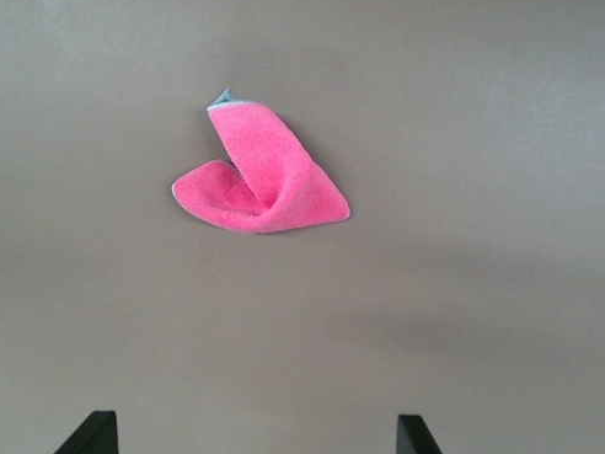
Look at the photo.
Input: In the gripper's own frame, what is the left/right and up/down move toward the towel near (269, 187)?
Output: left: 0.4 in, then up: 3.4 in
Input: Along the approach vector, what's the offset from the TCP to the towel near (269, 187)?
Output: 13.7 in
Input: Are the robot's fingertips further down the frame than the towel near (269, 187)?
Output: yes
